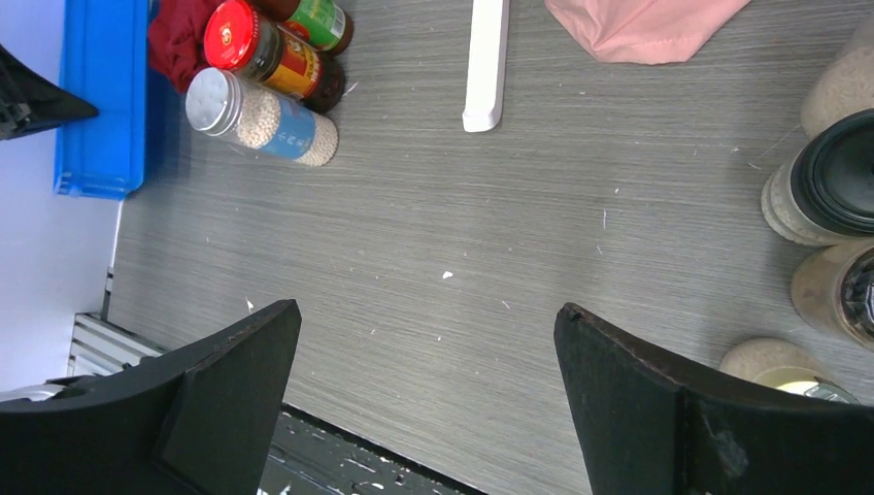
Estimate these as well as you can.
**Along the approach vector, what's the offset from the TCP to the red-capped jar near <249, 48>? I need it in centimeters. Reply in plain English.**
The red-capped jar near <249, 48> lies ahead of the gripper tips, along the gripper axis, by 30.9 centimeters.

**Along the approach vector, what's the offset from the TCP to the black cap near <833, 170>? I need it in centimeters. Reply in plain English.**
The black cap near <833, 170> lies ahead of the gripper tips, along the gripper axis, by 9.2 centimeters.

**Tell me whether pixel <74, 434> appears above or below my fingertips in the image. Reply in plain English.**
Pixel <74, 434> appears below the fingertips in the image.

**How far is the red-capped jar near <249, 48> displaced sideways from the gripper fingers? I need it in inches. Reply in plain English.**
With respect to the gripper tips, the lateral displacement of the red-capped jar near <249, 48> is 6.2 inches to the left.

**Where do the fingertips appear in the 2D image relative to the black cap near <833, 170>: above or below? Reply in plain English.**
In the 2D image, the fingertips are below the black cap near <833, 170>.

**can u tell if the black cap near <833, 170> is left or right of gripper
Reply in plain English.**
In this image, the black cap near <833, 170> sits on the gripper's right.

